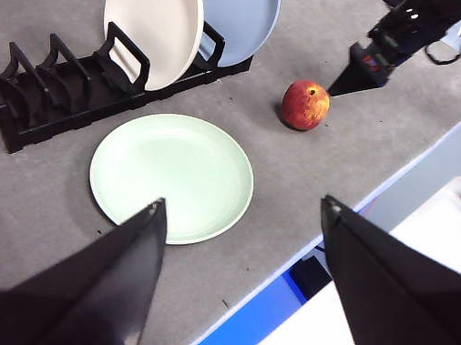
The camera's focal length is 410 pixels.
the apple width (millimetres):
68
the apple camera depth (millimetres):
618
